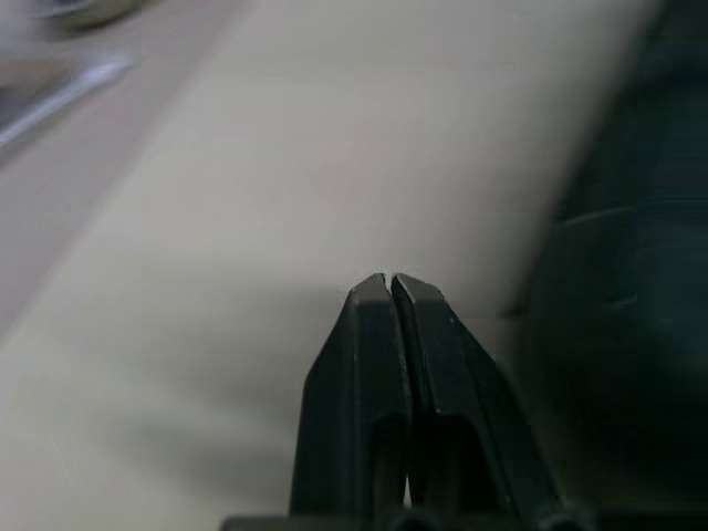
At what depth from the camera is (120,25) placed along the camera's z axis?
0.264 metres

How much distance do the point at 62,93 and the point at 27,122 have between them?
23 millimetres

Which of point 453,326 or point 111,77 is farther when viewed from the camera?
point 111,77

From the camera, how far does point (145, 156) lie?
0.186 m

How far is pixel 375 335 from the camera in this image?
69mm

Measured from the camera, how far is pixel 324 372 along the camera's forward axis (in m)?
0.067

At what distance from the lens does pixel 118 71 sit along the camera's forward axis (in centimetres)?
23.6

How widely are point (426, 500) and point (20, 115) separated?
26.8 centimetres

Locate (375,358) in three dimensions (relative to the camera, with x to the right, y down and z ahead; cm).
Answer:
(0.3, 1.4, 6.5)

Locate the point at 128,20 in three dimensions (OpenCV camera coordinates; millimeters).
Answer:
(-138, -149, 265)

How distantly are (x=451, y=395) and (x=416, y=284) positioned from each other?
2.6 centimetres

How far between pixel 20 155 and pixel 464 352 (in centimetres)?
24.5

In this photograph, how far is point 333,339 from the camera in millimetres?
73

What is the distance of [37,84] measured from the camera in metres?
0.232

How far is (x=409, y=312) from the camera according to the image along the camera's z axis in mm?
75

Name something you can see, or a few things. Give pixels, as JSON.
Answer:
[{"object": "dark case", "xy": [620, 333]}]
